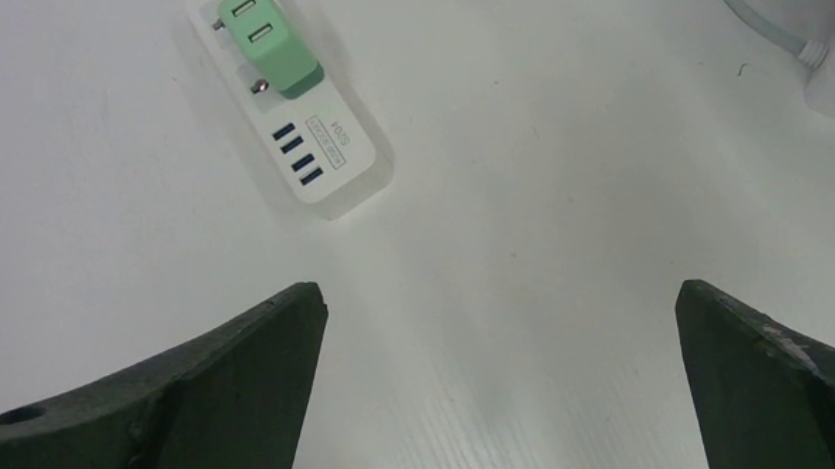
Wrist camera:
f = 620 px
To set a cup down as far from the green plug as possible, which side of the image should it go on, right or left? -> Right
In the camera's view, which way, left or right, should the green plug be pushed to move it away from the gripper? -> Left
